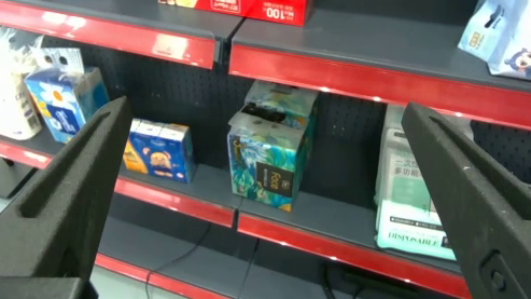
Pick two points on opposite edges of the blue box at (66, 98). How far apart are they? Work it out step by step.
Real span ≈ 15.1 cm
Edge pixels: (40, 112), (102, 81)
Span in pixels = √((102 - 40)² + (112 - 81)²) = 69 px
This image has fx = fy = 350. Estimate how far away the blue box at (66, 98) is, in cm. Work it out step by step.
Depth = focal length × real span / span in pixels = 350 × 15.1 / 69 = 76.6 cm
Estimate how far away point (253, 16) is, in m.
0.51
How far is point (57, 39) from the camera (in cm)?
74.9
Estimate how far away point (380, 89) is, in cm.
42.8
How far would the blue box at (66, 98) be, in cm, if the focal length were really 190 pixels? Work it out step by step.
Depth = focal length × real span / span in pixels = 190 × 15.1 / 69 = 41.6 cm
